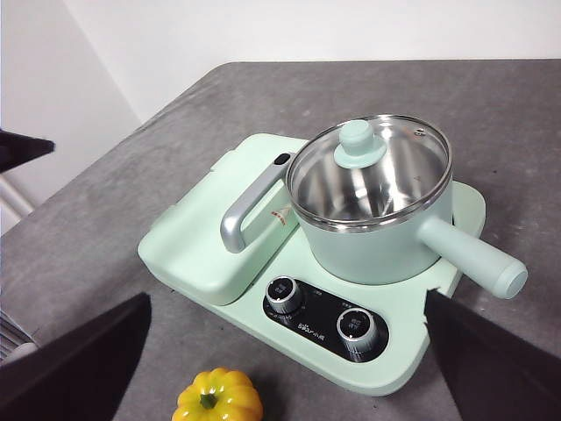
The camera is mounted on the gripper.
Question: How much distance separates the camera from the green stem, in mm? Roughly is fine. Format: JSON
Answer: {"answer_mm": 357}

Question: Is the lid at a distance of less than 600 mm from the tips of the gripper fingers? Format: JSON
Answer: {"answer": true}

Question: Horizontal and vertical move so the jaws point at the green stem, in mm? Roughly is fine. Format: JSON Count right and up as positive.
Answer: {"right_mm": -71, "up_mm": -216}

